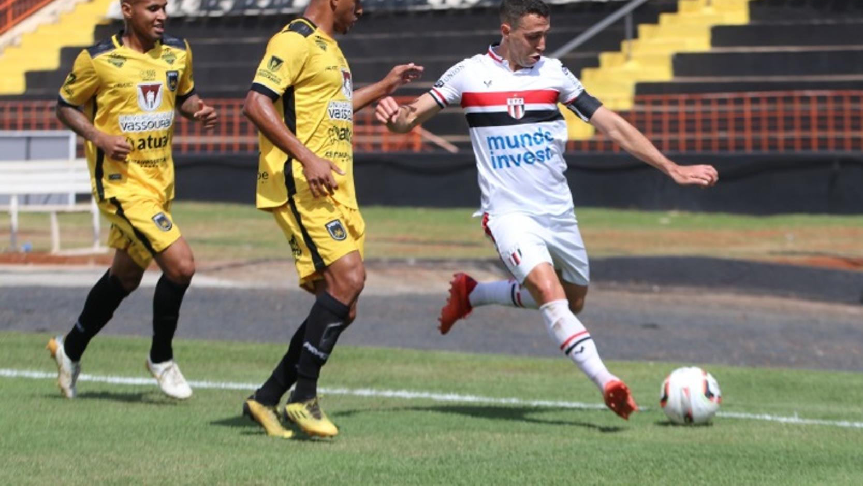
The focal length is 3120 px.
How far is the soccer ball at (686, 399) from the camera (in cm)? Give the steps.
Opposite edges: (659, 397), (721, 397)
True span ~ 29.6 cm
Span in pixels = 721 - 659 = 62 px
Depth = focal length * true span / span in pixels = 3120 * 29.6 / 62 = 1489.5 cm
